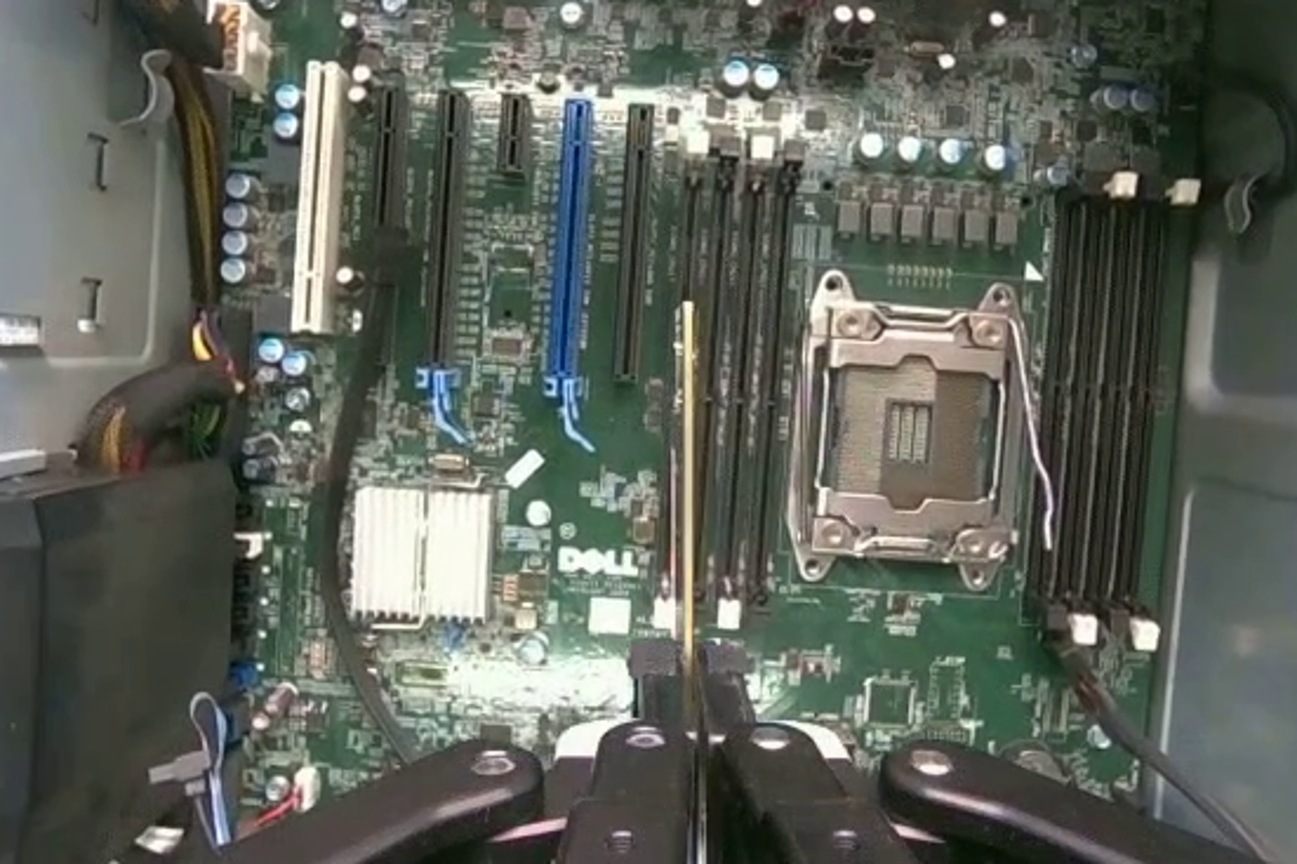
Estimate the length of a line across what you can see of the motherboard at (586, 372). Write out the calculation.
Physical size ≈ 30.7 cm
Edge pixels: (253, 375), (1176, 367)
Size in pixels = √((1176 - 253)² + (375 - 367)²) = 923 px
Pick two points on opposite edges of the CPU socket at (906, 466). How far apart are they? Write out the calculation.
Physical size ≈ 8.3 cm
Edge pixels: (899, 558), (918, 310)
Size in pixels = √((918 - 899)² + (558 - 310)²) = 249 px
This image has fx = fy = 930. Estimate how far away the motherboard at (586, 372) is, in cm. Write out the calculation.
Distance from the camera = focal length × physical size / size in pixels = 930 × 30.7 / 923 = 30.9 cm
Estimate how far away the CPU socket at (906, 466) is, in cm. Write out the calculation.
Distance from the camera = focal length × physical size / size in pixels = 930 × 8.3 / 249 = 31.0 cm
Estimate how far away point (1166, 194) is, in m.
0.29
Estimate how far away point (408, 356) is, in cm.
31.1
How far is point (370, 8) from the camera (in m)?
0.31
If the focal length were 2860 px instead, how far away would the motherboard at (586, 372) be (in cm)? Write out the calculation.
Distance from the camera = focal length × physical size / size in pixels = 2860 × 30.7 / 923 = 95.1 cm
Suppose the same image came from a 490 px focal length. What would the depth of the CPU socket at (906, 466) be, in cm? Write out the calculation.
Distance from the camera = focal length × physical size / size in pixels = 490 × 8.3 / 249 = 16.3 cm
